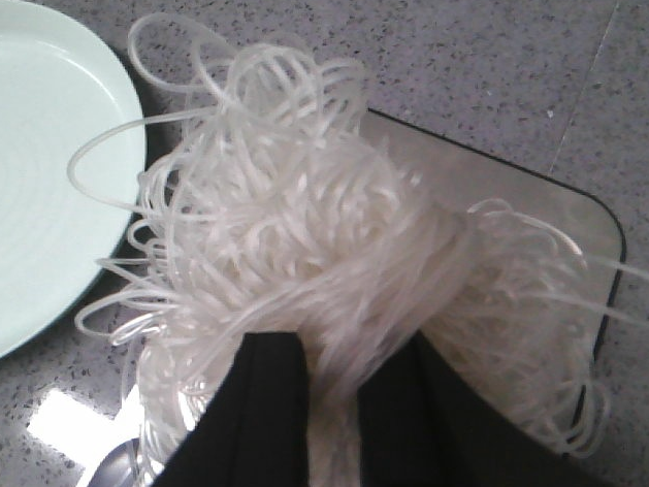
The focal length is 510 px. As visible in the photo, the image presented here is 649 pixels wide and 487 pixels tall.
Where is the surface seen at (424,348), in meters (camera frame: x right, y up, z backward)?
(0.020, -0.021, -0.102)

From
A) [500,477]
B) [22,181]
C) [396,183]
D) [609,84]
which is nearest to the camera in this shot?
[500,477]

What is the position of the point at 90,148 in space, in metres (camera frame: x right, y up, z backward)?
(-0.106, 0.043, -0.231)

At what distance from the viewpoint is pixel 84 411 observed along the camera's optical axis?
20.3 cm

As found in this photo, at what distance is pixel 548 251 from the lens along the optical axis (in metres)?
0.183

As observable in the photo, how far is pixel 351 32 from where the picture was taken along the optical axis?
26.1 cm

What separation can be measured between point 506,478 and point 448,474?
0.41 inches

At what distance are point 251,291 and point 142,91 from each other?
161mm

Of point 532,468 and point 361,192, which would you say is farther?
point 361,192

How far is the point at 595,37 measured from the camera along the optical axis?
26.1 centimetres

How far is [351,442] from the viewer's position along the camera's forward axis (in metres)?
0.109

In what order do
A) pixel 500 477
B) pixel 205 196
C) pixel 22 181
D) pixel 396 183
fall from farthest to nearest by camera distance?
pixel 22 181 > pixel 205 196 > pixel 396 183 > pixel 500 477

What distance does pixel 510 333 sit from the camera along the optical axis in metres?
0.142

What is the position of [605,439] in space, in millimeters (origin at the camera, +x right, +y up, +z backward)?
(108, -75, -200)

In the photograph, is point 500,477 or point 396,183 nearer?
point 500,477

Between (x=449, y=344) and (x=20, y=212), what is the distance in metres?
0.198

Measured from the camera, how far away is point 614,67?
0.836 ft

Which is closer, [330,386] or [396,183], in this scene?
[330,386]

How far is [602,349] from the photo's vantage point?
21.1cm

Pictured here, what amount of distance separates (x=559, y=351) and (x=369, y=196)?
0.299 ft

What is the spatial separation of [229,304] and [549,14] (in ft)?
0.773

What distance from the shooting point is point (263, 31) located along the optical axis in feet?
0.856

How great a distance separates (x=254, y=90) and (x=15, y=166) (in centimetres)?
14.9
